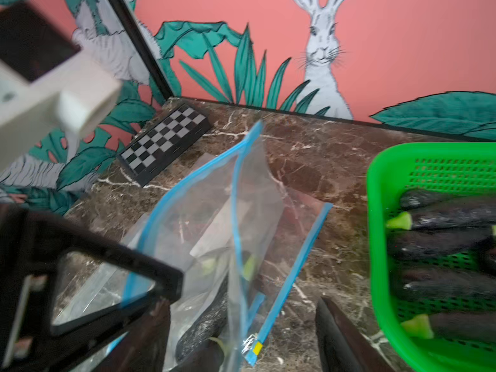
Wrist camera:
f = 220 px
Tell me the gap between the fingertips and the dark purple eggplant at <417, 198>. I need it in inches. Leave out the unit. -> 13.6
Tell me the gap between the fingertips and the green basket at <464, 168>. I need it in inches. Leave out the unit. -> 14.6
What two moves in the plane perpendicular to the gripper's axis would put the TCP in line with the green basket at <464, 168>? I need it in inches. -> right: 11.9; down: 0.9
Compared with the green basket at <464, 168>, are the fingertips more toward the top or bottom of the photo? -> bottom
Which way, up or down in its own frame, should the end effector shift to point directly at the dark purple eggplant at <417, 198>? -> down
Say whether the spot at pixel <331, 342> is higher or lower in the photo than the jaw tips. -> lower
